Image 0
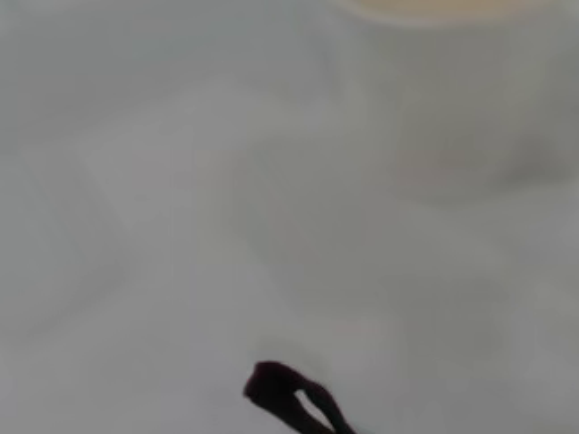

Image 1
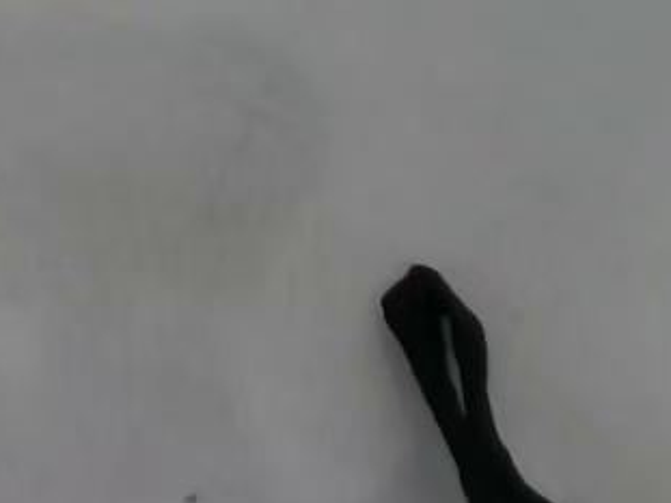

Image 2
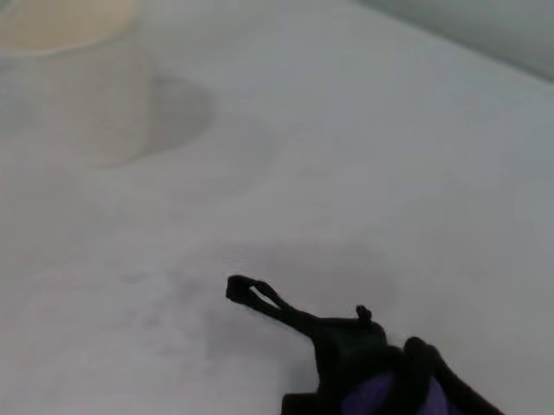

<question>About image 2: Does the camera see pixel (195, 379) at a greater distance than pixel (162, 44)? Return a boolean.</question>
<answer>false</answer>
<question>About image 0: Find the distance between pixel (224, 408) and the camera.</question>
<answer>around 31.1 cm</answer>
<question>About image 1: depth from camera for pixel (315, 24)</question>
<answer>around 29.5 cm</answer>
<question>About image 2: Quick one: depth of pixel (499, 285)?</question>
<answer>around 25.9 cm</answer>
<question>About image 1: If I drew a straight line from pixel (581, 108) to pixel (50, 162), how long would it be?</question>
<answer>around 11.5 cm</answer>
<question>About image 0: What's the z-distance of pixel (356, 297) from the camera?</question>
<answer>around 33.0 cm</answer>
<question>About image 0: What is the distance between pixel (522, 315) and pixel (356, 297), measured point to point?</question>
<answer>around 4.9 cm</answer>
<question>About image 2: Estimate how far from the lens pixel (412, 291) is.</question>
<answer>around 25.9 cm</answer>
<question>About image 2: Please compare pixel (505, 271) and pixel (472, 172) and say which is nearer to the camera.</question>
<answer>pixel (505, 271)</answer>
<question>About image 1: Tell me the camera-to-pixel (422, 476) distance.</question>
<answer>around 24.6 cm</answer>
